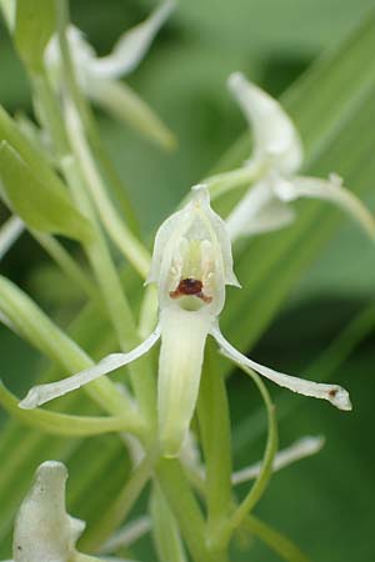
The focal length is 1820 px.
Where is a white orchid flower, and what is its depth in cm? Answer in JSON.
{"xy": [188, 324], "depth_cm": 12.3}
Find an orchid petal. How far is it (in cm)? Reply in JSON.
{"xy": [179, 374], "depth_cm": 12.2}
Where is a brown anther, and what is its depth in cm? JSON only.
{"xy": [190, 290], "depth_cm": 12.4}
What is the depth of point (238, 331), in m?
0.164
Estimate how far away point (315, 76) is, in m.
0.171
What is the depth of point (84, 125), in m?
0.147
